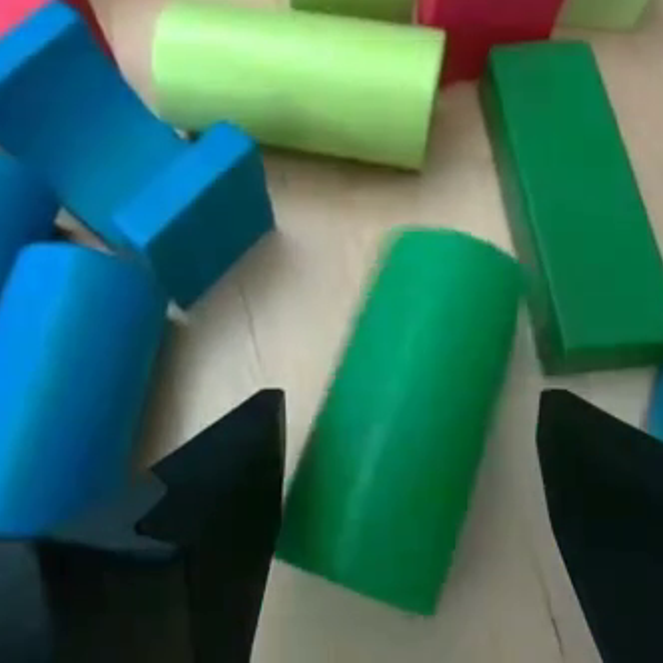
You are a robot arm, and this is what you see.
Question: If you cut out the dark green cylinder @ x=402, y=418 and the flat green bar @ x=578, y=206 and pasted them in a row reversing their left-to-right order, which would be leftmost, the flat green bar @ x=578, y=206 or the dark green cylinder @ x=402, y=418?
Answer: the flat green bar

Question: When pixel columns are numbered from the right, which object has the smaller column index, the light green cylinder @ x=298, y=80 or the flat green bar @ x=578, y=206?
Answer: the flat green bar

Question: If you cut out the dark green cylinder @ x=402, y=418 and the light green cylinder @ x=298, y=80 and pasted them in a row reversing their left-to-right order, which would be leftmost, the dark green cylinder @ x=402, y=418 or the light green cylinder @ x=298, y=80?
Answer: the dark green cylinder

